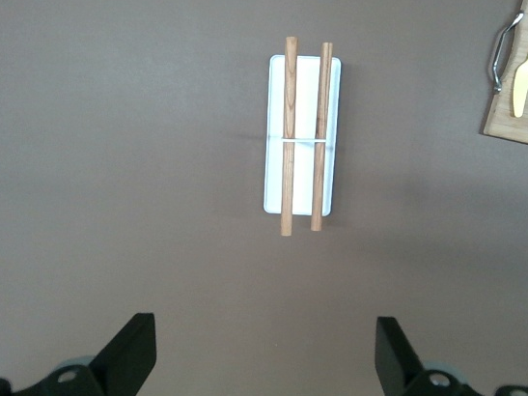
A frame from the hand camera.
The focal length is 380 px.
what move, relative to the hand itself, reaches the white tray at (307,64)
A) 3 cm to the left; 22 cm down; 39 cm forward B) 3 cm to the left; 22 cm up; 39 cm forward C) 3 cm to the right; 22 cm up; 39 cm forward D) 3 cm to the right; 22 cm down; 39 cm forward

C

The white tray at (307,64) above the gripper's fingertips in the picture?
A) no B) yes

B

